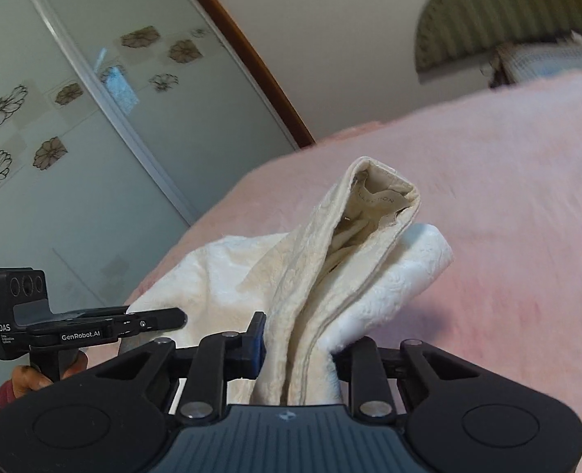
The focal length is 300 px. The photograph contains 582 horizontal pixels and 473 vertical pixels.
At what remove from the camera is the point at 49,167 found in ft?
2.672

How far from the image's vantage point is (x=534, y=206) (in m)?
0.241

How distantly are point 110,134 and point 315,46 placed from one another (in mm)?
1061

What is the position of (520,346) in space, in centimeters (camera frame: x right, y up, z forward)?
(15.9, -7.3, 15.7)

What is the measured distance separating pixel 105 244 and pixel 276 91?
48.71 inches

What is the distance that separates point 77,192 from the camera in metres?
0.893

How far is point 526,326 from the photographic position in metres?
0.164

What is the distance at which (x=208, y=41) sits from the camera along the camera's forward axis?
4.575ft

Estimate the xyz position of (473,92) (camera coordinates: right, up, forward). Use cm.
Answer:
(79.4, 64.1, 105.8)

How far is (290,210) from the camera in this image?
576 mm

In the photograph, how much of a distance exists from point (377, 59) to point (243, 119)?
2.447ft

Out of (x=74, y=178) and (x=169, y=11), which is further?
(x=169, y=11)

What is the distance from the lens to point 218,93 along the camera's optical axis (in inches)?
55.87

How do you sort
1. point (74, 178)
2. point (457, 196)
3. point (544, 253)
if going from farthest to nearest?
point (74, 178), point (457, 196), point (544, 253)

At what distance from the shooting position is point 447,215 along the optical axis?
0.318m

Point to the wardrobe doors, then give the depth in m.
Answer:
(44, 137), 0.800 m

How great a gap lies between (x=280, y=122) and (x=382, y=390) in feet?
5.857

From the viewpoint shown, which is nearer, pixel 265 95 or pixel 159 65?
pixel 159 65
